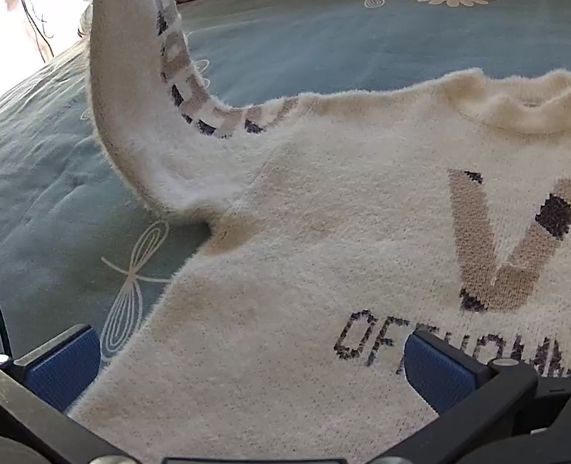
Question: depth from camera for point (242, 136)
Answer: 44.6 cm

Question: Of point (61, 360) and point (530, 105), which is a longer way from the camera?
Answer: point (530, 105)

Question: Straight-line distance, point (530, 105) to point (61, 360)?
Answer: 39.8 cm

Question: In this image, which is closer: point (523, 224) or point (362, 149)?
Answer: point (523, 224)

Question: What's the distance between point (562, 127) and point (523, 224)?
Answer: 11.3 cm

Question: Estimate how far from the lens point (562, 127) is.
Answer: 32.7 cm

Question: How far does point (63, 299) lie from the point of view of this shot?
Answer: 37.7 cm

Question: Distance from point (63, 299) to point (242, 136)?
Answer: 22.4 cm

